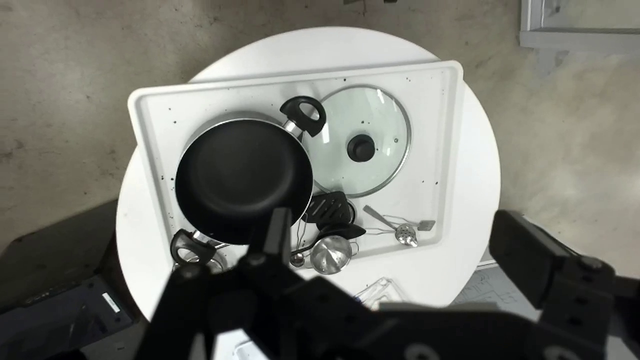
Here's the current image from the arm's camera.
Depth-wise, pixel (572, 26) or pixel (223, 15): which comes first? pixel (223, 15)
Tell me how far into the scene pixel (22, 48) sits, measured from the camera. (Unit: m) 1.17 metres
Who's farther from the camera here, pixel (116, 56) or pixel (149, 184)? pixel (116, 56)
need distance pixel (527, 162) to pixel (572, 26)
(Unit: m) 0.64 metres
Along the viewing direction, how far away is pixel (236, 345), in m? 0.90 metres
What's the z-distance of pixel (527, 162) from the camera, in m? 1.87 metres
